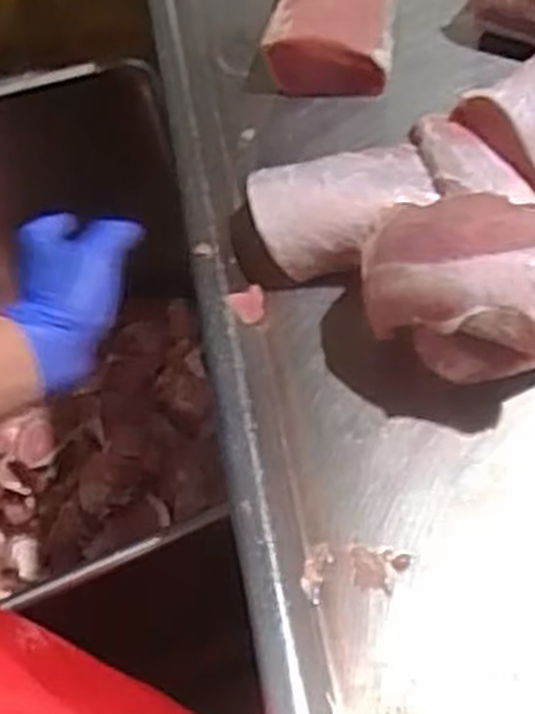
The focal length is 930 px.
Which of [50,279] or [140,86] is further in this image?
[140,86]

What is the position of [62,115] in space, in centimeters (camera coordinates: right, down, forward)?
(-27.5, -32.7, 131.6)

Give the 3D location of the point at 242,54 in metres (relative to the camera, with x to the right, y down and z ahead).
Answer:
(-0.023, -0.298, 0.936)

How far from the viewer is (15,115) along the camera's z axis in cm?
132.3

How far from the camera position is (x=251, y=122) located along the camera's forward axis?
934 mm

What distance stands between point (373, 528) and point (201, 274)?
263mm

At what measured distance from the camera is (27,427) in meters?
1.314

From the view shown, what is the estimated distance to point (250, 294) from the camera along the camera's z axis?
0.777 metres

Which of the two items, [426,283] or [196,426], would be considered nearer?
[426,283]

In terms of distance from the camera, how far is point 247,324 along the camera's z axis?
2.523 ft

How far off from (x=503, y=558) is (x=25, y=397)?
1.106 ft

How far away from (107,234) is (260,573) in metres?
0.247

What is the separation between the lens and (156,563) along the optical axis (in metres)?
0.966

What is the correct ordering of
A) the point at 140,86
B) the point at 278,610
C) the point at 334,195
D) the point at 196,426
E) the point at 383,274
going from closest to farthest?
the point at 278,610 < the point at 383,274 < the point at 334,195 < the point at 140,86 < the point at 196,426

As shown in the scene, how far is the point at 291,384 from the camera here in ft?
2.389

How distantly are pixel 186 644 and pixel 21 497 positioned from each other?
442mm

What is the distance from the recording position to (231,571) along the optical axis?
3.154ft

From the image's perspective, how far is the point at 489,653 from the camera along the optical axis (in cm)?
60.0

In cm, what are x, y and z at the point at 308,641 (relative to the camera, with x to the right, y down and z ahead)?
(2.8, 19.2, 62.3)

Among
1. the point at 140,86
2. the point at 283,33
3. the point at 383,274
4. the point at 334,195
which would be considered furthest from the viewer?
the point at 140,86

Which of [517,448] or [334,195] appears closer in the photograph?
[517,448]

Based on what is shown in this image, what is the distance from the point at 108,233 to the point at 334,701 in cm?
34.2

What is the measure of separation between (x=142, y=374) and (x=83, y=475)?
0.804ft
